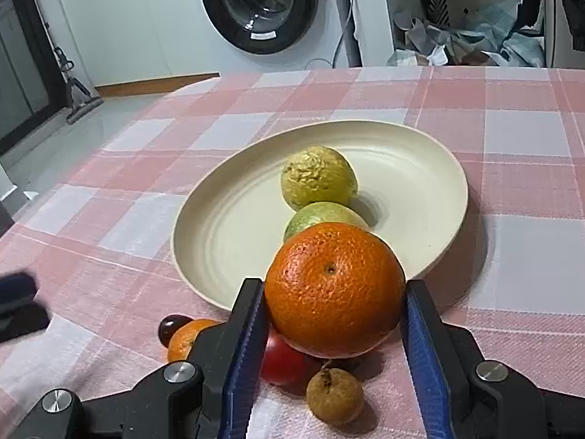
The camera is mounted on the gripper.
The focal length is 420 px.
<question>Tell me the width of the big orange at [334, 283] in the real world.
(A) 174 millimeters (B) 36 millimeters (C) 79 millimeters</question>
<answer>B</answer>
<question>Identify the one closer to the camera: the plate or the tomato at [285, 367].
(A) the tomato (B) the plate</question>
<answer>A</answer>
